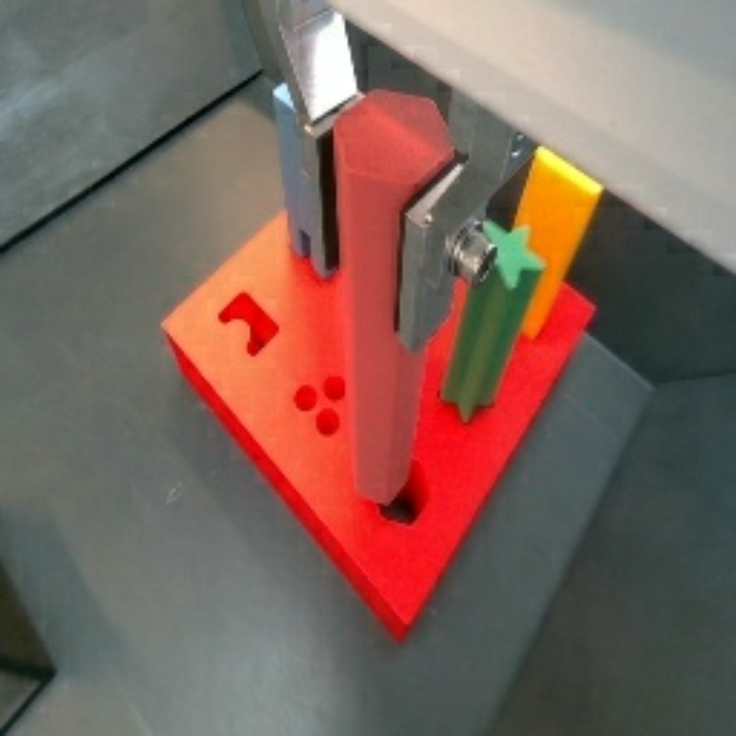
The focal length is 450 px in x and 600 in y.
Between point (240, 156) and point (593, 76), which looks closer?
point (593, 76)

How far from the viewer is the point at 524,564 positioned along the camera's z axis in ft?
1.001

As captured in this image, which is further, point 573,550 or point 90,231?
point 90,231

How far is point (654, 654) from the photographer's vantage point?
0.233m

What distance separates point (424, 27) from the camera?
8.0cm

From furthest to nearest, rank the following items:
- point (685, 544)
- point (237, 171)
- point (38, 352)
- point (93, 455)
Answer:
point (237, 171) > point (38, 352) > point (93, 455) > point (685, 544)

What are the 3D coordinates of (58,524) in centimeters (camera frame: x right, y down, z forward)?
(-20.9, 8.2, 30.9)

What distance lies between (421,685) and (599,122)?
0.888 ft

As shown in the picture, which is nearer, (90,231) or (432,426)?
(432,426)

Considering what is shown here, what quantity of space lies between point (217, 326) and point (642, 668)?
0.300 metres

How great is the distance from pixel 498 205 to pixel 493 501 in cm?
20.3

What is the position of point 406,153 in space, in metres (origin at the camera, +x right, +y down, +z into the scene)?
(0.012, -0.042, 0.118)

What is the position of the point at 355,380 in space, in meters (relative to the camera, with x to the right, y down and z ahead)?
(-0.002, 0.004, 0.170)

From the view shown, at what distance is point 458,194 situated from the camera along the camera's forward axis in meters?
0.109

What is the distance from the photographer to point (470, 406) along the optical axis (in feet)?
0.923

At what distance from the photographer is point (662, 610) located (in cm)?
24.4

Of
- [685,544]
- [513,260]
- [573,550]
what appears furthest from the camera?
[573,550]

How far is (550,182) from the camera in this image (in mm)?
256

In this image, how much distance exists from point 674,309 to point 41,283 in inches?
20.73

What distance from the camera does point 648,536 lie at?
27.9 cm

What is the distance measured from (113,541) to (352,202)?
278 mm

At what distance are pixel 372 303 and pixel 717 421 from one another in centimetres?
29.3

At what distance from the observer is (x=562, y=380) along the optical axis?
0.368m
